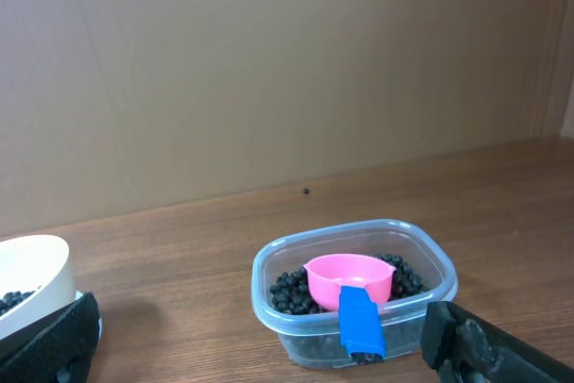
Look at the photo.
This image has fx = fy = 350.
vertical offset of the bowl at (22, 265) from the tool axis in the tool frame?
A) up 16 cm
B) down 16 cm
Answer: B
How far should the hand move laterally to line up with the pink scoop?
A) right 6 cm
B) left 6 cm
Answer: A
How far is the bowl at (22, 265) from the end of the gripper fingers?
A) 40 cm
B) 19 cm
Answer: A
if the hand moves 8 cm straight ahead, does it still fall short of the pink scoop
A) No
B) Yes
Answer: B
